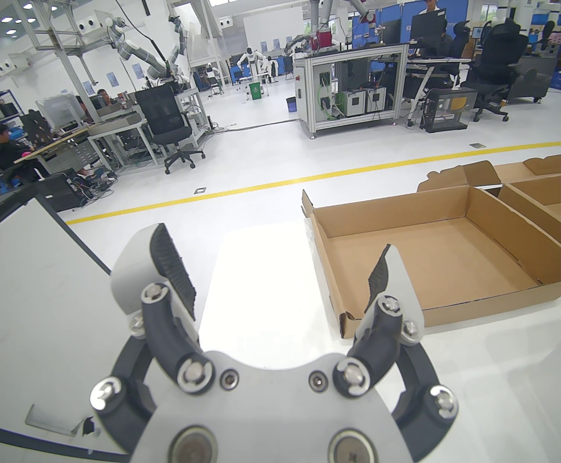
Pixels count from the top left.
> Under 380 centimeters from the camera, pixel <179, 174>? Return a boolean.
true
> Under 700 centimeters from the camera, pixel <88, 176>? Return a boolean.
true
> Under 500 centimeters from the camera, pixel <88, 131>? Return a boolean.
true
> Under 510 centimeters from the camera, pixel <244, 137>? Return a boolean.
true
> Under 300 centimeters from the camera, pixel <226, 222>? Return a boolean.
true
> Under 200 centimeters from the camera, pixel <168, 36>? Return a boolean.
false
